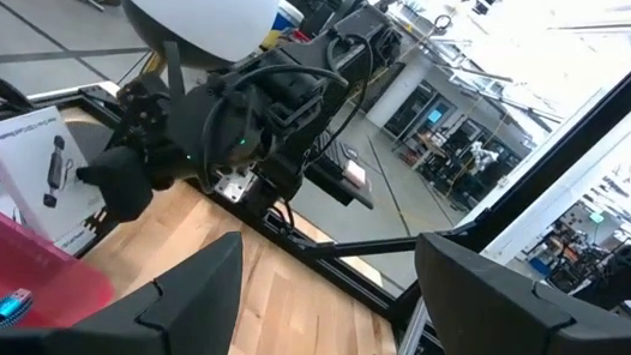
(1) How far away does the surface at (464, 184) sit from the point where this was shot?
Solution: Approximately 585 cm.
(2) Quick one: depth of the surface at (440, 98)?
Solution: Approximately 572 cm.
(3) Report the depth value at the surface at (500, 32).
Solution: Approximately 525 cm.
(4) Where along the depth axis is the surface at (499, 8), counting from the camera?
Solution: Approximately 518 cm.
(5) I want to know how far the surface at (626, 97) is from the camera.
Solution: Approximately 64 cm.
